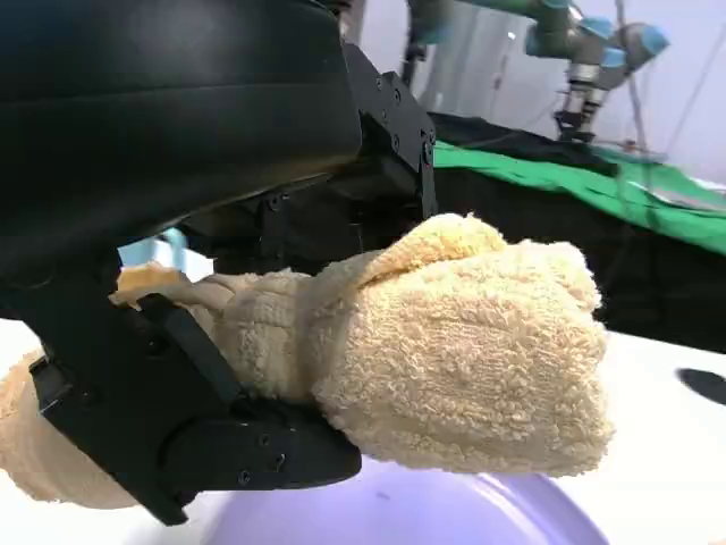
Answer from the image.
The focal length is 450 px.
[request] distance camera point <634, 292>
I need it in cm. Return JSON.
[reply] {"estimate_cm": 71.9}
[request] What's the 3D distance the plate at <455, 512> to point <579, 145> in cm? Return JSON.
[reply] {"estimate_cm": 104.5}
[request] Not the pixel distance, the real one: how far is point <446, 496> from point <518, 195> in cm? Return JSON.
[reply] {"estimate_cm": 55.9}
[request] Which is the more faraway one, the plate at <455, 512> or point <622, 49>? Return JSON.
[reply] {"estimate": "point <622, 49>"}
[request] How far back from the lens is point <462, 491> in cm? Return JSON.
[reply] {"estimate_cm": 25.7}
